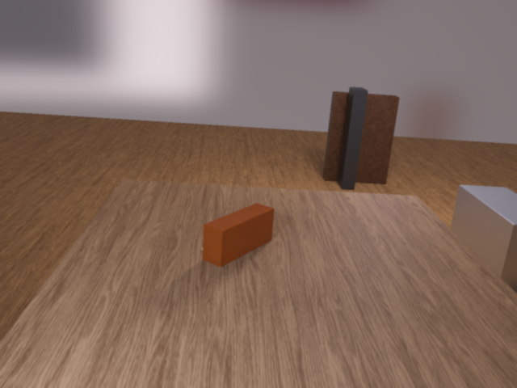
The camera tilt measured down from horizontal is 19 deg.
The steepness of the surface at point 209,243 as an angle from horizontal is 90 deg.
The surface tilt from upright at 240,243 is 0 deg.
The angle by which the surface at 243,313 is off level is 0 deg.
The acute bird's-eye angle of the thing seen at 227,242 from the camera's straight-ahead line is 34 deg.
